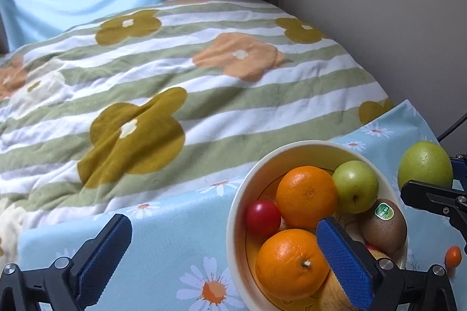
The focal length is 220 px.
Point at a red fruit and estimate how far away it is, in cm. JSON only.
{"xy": [263, 216], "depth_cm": 17.7}
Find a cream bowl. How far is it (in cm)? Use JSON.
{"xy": [326, 155], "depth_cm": 22.4}
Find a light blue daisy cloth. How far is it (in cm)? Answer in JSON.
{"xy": [169, 300], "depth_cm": 15.9}
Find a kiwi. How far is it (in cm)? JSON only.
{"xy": [382, 224], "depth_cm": 16.5}
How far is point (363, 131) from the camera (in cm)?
32.4
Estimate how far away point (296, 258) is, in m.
0.138
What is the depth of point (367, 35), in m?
0.715
